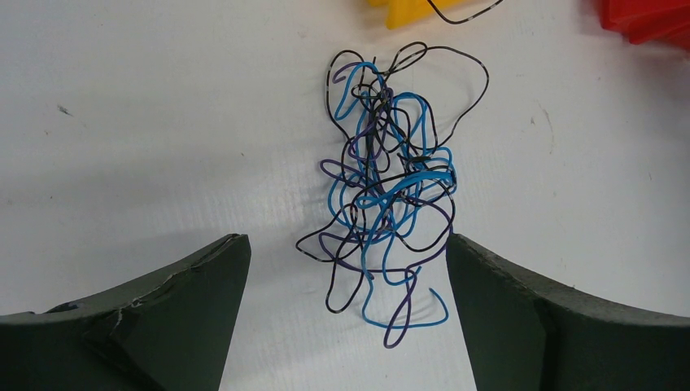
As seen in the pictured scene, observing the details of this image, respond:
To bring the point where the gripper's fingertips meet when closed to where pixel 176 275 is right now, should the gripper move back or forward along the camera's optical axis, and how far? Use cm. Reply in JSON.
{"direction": "back", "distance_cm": 5.3}

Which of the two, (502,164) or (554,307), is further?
(502,164)

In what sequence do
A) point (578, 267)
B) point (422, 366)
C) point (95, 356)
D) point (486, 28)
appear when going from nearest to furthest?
1. point (95, 356)
2. point (422, 366)
3. point (486, 28)
4. point (578, 267)

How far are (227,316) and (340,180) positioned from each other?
0.353 feet

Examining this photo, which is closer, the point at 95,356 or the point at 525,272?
the point at 95,356

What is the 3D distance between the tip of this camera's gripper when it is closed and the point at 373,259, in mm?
80

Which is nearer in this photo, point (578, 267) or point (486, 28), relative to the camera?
point (486, 28)

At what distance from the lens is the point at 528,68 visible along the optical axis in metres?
0.270

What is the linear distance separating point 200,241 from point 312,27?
144 mm

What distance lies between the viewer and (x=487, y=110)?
25.6 centimetres

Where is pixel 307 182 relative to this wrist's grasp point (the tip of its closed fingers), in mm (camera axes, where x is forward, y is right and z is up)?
(63, -24, 29)

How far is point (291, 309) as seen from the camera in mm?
208

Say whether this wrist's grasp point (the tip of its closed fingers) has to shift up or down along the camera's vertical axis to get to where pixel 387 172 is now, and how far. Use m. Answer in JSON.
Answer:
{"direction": "up", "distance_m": 0.036}

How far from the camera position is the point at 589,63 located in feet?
0.954

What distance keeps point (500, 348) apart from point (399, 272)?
0.135 meters

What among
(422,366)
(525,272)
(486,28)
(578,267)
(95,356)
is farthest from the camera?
(578,267)

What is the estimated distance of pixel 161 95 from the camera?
0.188m

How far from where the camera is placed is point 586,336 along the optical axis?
6.1cm

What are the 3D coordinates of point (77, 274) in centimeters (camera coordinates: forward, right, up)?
(17.4, -13.6, -3.7)

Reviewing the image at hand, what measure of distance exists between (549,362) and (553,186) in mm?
238

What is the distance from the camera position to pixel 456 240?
139mm

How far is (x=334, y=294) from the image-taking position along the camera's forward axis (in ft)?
0.710

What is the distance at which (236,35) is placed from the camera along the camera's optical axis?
0.202m

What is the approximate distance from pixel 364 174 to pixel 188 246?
0.357ft

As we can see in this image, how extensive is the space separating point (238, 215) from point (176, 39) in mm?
102

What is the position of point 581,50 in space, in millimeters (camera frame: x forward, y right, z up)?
(288, 191, 122)

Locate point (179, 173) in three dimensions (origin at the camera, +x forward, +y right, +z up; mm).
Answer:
(190, -92, 14)
